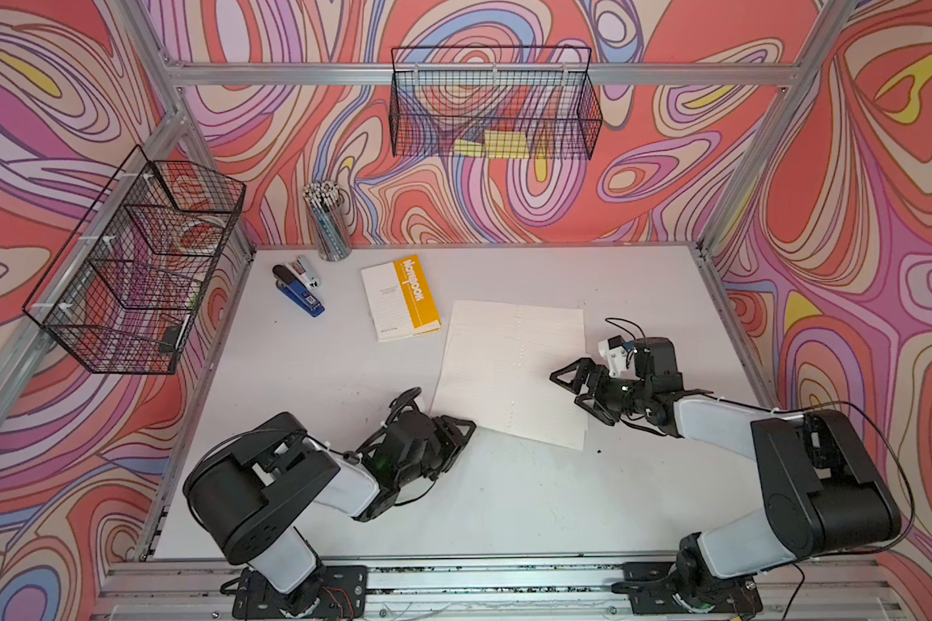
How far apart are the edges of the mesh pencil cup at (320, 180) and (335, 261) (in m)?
0.20
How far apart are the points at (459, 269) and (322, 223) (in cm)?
34.5
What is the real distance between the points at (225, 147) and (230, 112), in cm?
8.5
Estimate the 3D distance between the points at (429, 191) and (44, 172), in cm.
70.0
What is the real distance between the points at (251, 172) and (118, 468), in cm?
64.0
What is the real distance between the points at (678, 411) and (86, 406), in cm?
87.4
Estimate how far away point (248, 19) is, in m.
0.85
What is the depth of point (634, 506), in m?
0.83
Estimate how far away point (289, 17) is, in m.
0.85
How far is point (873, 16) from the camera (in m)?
0.78
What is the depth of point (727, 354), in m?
1.04
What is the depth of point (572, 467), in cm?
87.8
